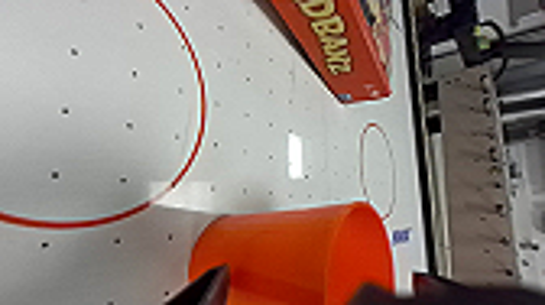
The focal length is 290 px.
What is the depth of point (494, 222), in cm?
148.3
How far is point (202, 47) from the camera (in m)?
0.17
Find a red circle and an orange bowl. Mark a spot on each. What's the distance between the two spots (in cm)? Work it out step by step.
Red circle: at (105, 121), depth ≈ 12.6 cm
Orange bowl: at (300, 254), depth ≈ 11.4 cm
Gap across the image ≈ 9.8 cm
Depth gap = 12.6 − 11.4 = 1.2 cm
Straight-line distance = √(gap across the image² + depth gap²) = √(9.8² + 1.2²) = 9.9 cm
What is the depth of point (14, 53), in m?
0.10
